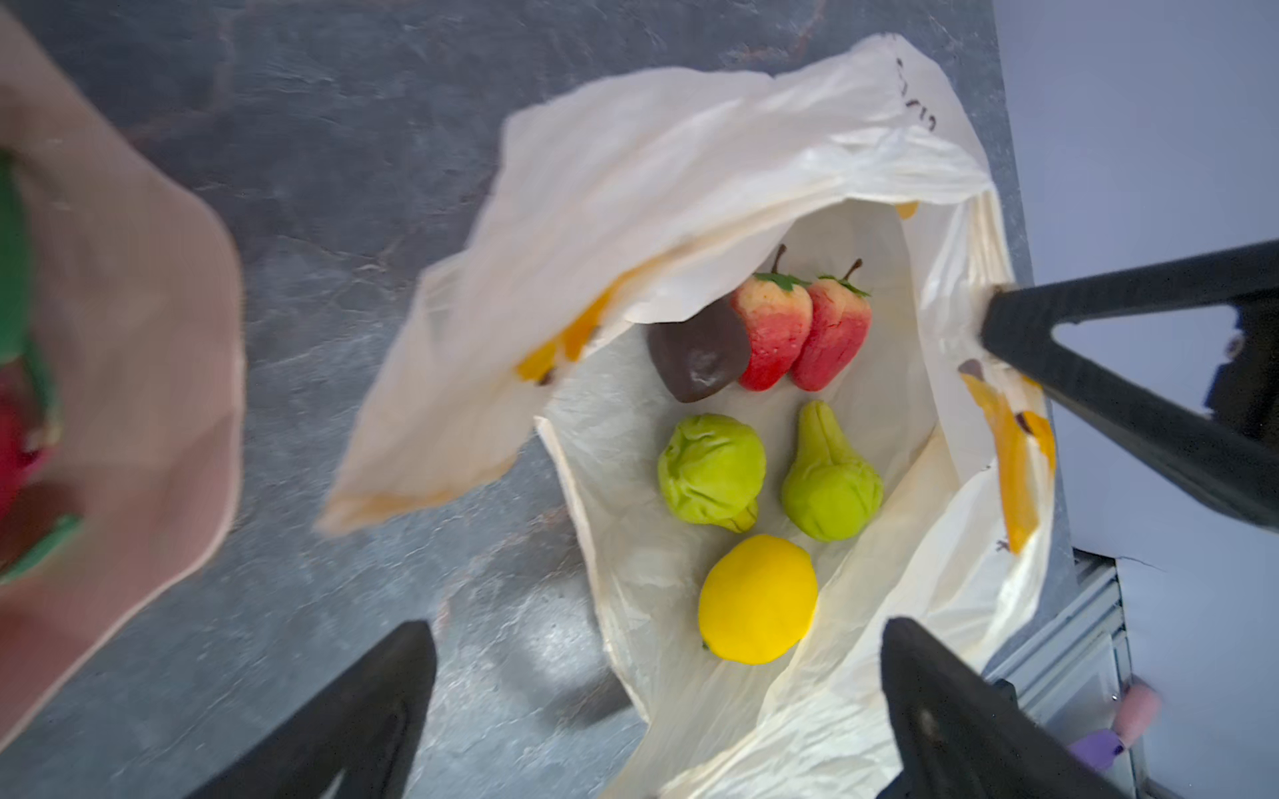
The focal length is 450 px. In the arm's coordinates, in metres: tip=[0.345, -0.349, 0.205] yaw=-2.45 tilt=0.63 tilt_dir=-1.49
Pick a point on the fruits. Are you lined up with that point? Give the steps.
Fruits: at (713, 470)
Going straight down, the gripper lands at: (518, 499)
Error right in the picture ~ 0.101 m
Error up in the picture ~ 0.017 m
Picture right, in the arm's axes = (cos(yaw), sin(yaw)) = (cos(-2.45), sin(-2.45)) = (-0.770, -0.638)
Picture up, in the arm's axes = (-sin(yaw), cos(yaw)) = (0.638, -0.770)
Move = error right * picture right + error up * picture up = 0.101 * (-0.770, -0.638) + 0.017 * (0.638, -0.770) = (-0.067, -0.078) m
Target = tip + move = (0.345, -0.349) + (-0.067, -0.078) = (0.278, -0.427) m
Length of the move = sqrt((-0.067)**2 + (-0.078)**2) = 0.103 m
Lined up (within 0.02 m)? 0.103 >= 0.02, so no
